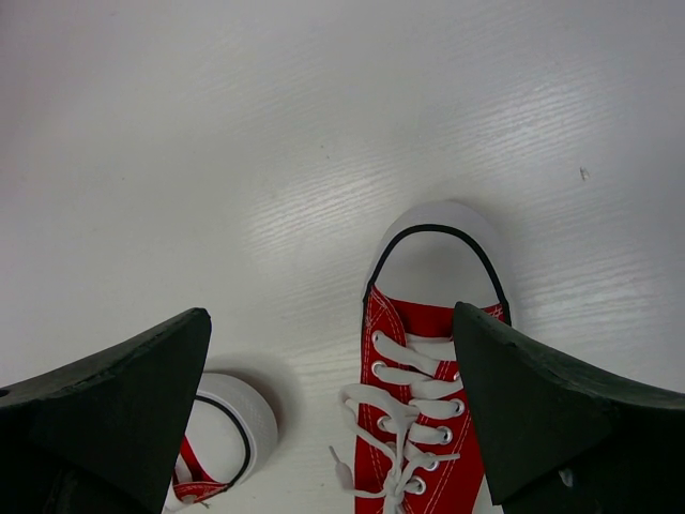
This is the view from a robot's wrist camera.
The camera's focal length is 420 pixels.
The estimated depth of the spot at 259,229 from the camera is 0.292 meters.
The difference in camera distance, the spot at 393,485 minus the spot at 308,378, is -0.079 meters.
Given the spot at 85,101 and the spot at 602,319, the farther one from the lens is the spot at 85,101.
